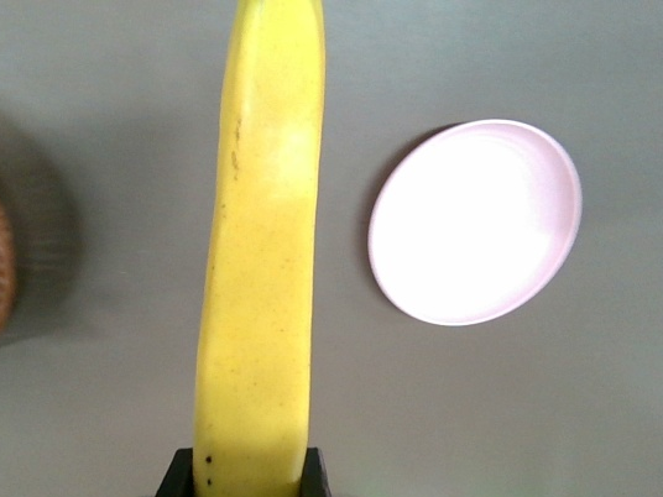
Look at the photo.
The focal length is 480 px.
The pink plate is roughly 0.199m across.
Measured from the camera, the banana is 0.135m away.
